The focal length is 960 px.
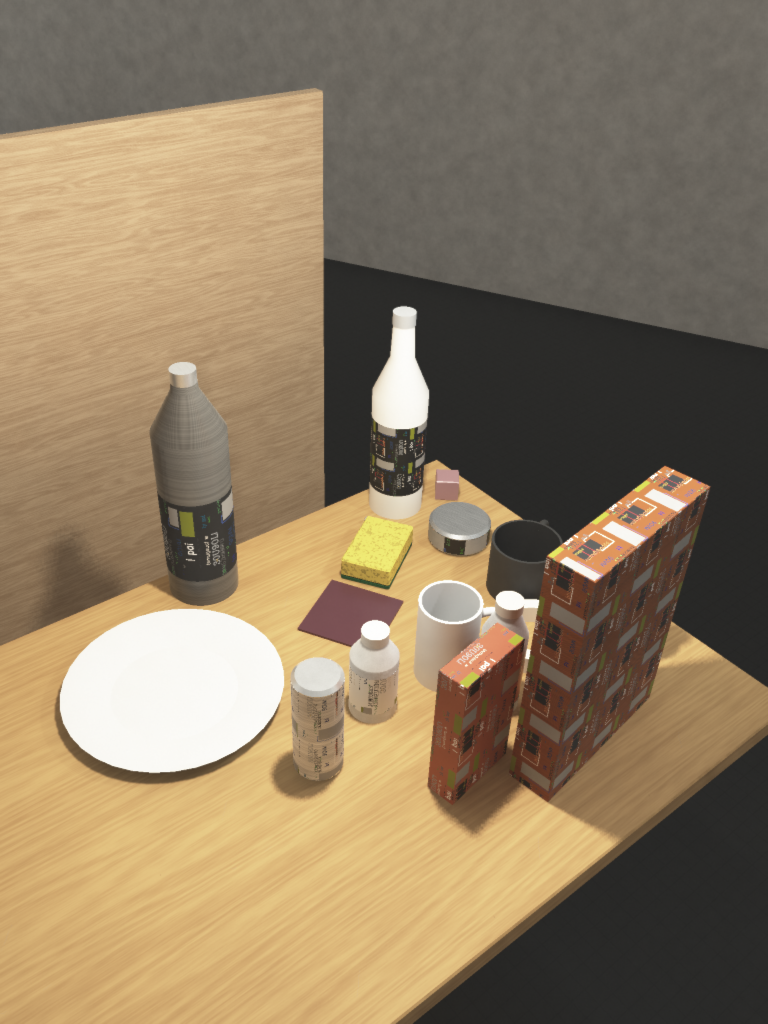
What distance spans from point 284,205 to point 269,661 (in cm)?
73.3

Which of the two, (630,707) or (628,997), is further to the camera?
(628,997)

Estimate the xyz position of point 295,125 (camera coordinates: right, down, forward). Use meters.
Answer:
(-0.130, -0.568, 1.406)

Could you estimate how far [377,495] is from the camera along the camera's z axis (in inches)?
53.10

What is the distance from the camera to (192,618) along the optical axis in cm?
116.3

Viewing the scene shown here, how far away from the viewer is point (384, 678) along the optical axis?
1019 millimetres

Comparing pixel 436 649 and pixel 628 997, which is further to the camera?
pixel 628 997

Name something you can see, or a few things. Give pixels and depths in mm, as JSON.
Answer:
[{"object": "bottle", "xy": [399, 426], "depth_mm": 1268}]

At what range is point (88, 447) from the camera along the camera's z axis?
1.454m

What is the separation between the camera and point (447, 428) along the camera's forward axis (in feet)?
10.535

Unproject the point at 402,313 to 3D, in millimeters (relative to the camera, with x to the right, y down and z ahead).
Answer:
(23, -250, 1207)

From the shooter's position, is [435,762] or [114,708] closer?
[435,762]

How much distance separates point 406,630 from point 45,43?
4.202 metres

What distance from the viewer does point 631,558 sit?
0.845m

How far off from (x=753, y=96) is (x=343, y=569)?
289.9 centimetres

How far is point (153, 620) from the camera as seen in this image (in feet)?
3.796

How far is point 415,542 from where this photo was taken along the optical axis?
131.9 centimetres

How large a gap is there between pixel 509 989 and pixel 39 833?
3.562 ft
